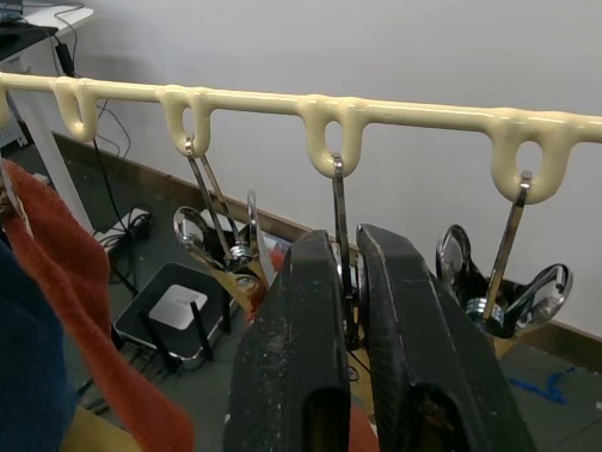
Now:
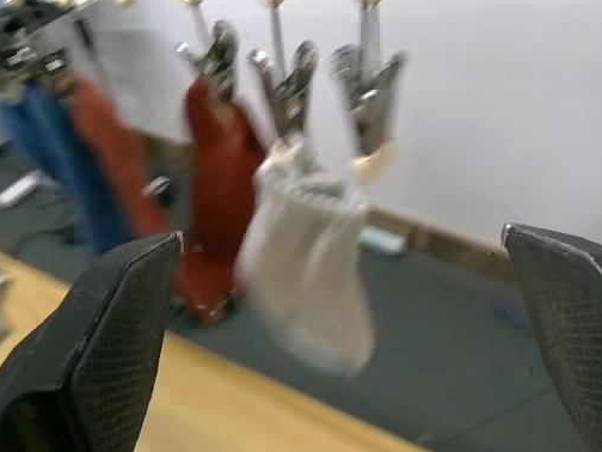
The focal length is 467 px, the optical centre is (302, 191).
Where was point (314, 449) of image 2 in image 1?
out of view
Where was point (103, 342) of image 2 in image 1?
on the gripper
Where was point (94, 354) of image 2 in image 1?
on the gripper
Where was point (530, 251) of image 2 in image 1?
on the gripper
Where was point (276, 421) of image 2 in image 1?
out of view
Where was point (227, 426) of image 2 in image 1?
out of view
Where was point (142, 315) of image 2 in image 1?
on the gripper
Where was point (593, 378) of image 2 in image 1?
on the gripper
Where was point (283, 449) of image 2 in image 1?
out of view
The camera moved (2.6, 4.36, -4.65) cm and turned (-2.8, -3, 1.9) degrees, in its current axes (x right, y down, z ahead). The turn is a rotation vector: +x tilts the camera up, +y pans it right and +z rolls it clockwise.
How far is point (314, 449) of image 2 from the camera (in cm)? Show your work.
Match in image 1: out of view, so can't triangulate
Depth by eye ≈ 27.9 cm
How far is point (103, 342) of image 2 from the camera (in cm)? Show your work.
Match in image 1: it moves with the camera, so can't triangulate
Depth by eye ≈ 6.6 cm
